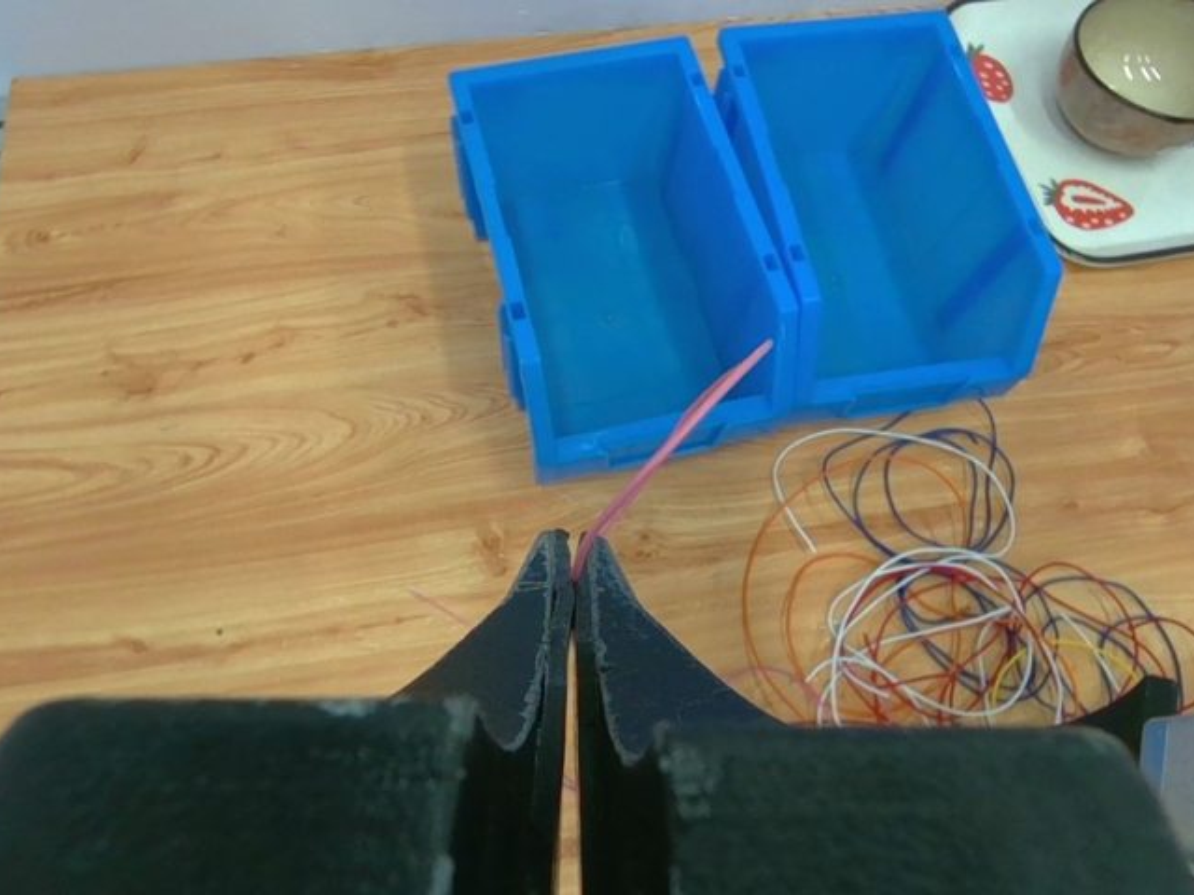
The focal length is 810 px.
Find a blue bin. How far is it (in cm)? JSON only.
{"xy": [646, 289], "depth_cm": 55.4}
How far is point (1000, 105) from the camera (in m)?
0.629
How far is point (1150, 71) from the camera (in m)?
0.600
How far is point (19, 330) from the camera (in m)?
0.529
